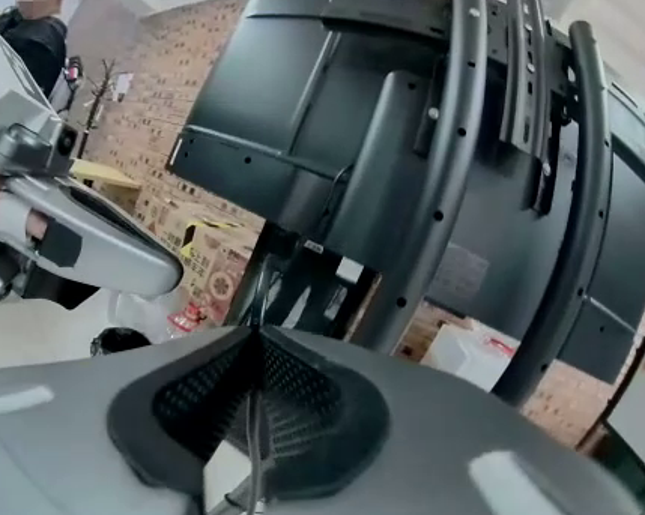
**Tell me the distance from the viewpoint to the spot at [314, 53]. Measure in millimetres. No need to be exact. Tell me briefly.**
About 327 mm from the camera.

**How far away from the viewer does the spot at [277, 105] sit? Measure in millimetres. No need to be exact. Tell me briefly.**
I'd say 347 mm.

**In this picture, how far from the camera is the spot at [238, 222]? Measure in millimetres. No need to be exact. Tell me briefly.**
Roughly 1092 mm from the viewpoint.

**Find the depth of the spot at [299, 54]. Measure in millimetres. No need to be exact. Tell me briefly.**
I'd say 330 mm.

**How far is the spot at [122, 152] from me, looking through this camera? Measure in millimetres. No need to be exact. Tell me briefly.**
1261 mm from the camera.

